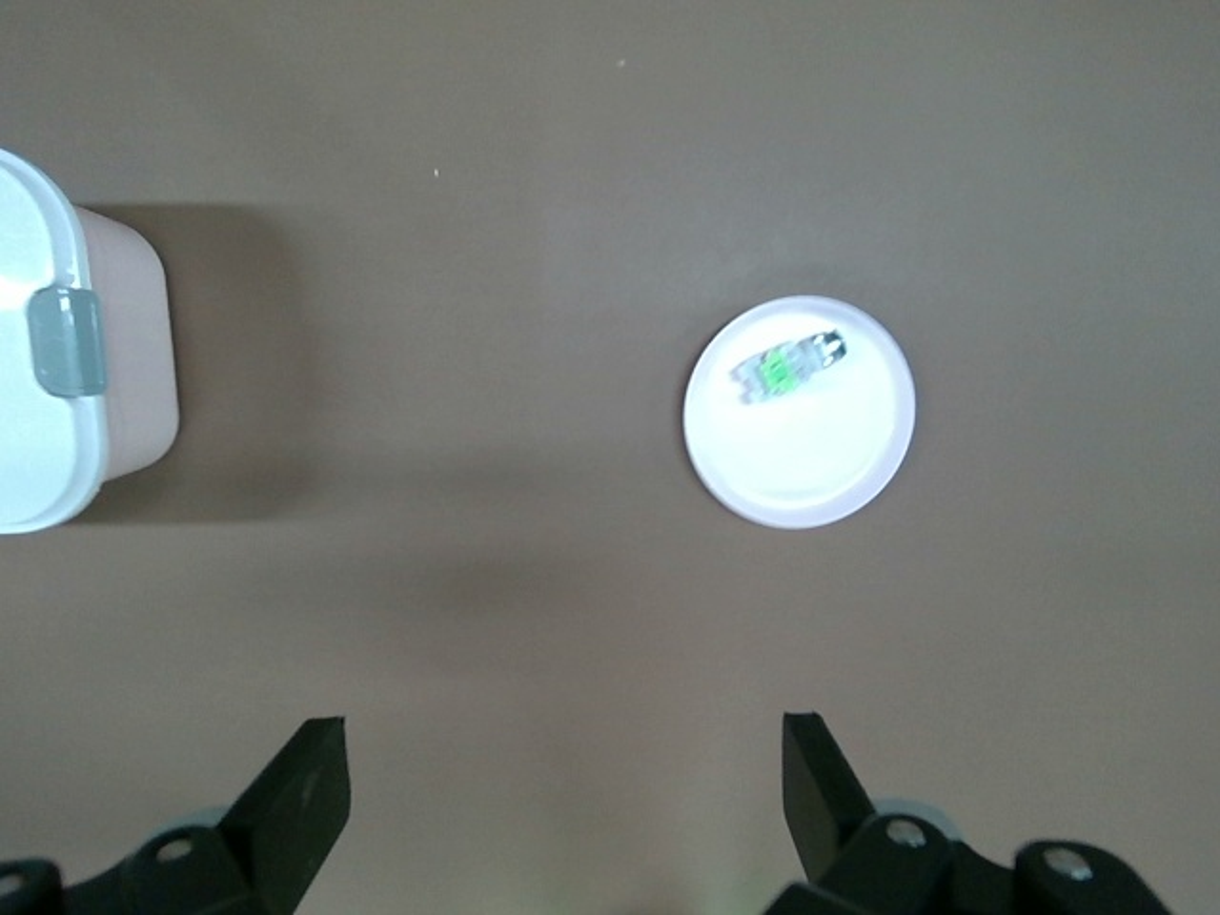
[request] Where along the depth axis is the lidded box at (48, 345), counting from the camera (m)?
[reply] around 0.441 metres
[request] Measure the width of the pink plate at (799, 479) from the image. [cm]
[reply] around 18.8 centimetres
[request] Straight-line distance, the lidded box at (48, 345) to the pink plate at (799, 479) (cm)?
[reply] around 53.0 centimetres
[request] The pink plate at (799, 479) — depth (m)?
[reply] around 0.610 metres
